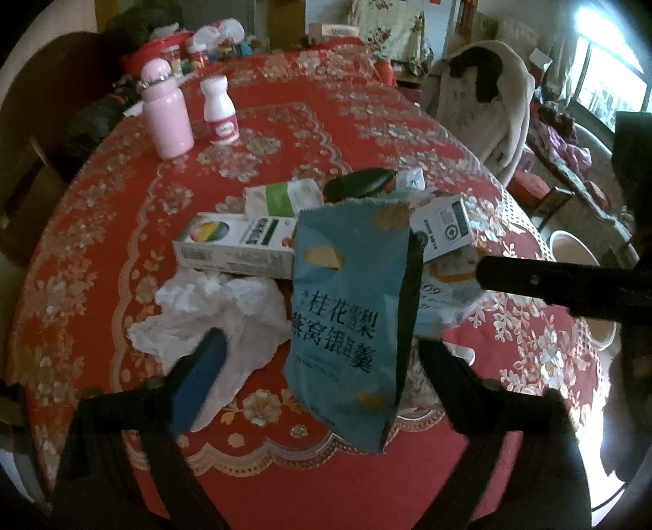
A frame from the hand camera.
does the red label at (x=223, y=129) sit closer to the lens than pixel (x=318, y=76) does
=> yes
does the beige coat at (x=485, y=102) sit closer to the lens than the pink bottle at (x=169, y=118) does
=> no
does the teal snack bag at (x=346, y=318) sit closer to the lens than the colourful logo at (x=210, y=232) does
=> yes
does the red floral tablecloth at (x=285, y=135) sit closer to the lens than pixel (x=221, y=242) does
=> no
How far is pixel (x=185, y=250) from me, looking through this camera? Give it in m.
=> Close to 0.185 m.
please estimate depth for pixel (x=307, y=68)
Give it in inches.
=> I'd say 22.8 in.
